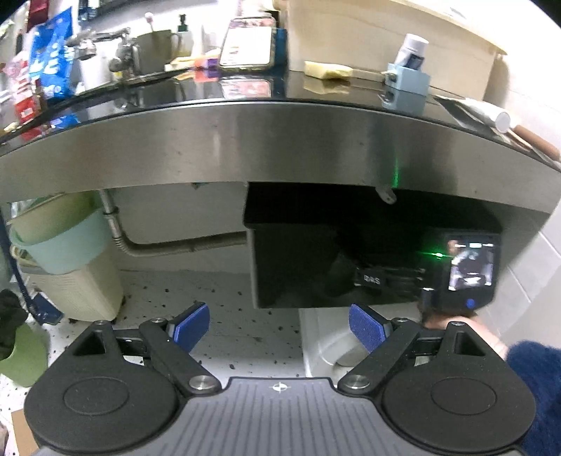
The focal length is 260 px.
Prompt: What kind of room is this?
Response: It looks like a kitchen, with a cluttered counter above an open space.

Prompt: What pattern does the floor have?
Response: Dark speckles on a pale background

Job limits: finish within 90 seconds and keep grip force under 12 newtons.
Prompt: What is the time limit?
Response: 90 seconds

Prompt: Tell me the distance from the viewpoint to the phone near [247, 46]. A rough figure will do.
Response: 31 cm

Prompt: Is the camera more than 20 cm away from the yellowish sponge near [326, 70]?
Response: Yes

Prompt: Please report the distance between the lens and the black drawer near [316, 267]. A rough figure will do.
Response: 39 cm

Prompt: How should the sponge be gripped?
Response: Close the jaws gently on its sides so it isn't squashed.

